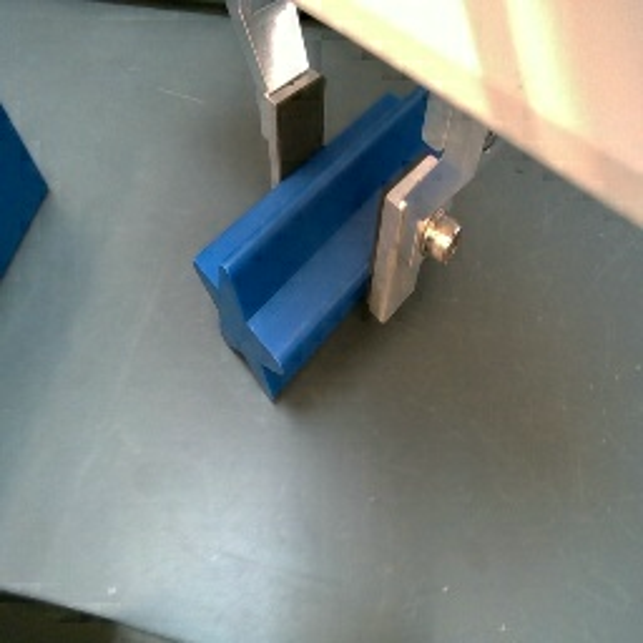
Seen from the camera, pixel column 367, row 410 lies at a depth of 13 centimetres.
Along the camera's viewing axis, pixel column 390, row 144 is 14 centimetres out.
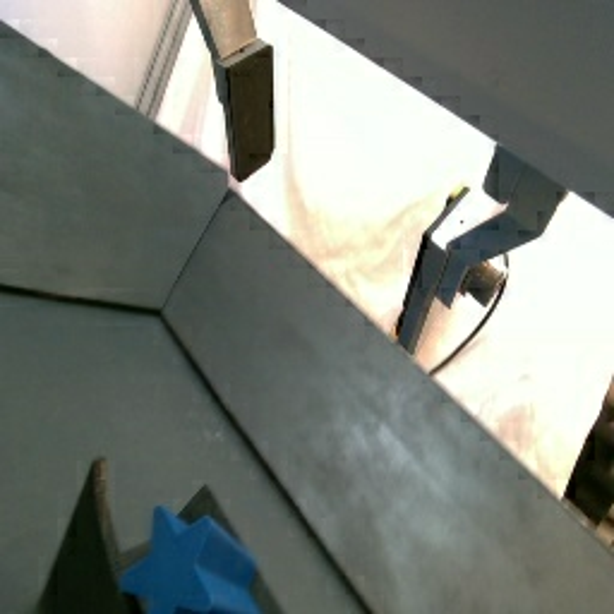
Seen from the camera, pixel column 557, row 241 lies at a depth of 46 centimetres.
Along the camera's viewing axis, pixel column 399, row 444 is 41 centimetres out.
